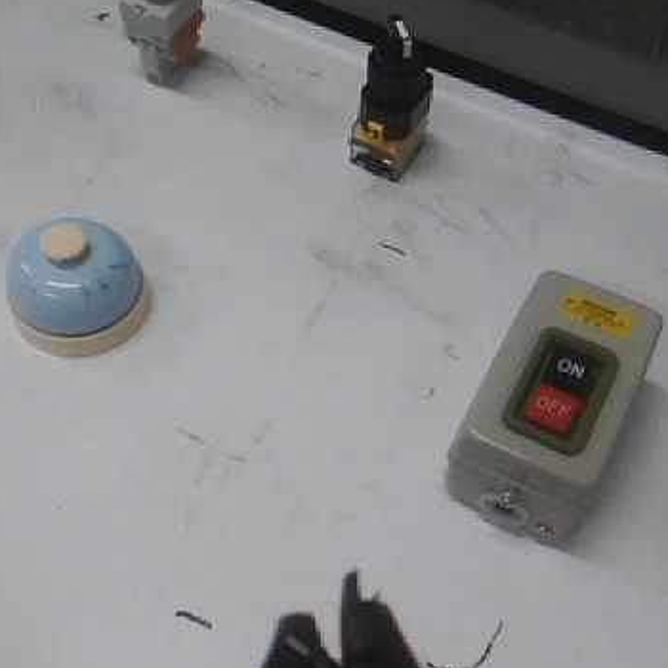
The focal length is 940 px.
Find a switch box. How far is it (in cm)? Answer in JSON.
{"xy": [537, 438], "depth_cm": 35.2}
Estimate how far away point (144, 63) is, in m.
0.511
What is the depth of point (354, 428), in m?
0.413
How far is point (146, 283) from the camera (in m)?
0.442
